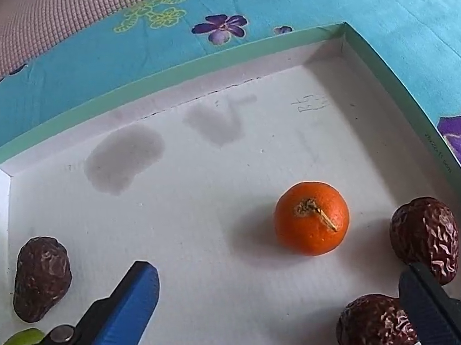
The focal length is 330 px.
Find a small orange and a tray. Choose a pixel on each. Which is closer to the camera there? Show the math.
Small orange: pixel (312, 217), depth ≈ 14.7 cm
Tray: pixel (171, 171), depth ≈ 19.8 cm
Depths: 14.7 < 19.8
Answer: small orange
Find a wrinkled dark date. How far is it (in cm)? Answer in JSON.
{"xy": [423, 229], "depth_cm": 14.1}
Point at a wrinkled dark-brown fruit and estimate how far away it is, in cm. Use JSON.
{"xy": [375, 332], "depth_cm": 12.1}
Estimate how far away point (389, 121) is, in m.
0.206
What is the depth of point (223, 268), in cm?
16.8
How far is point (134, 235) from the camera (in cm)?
17.9
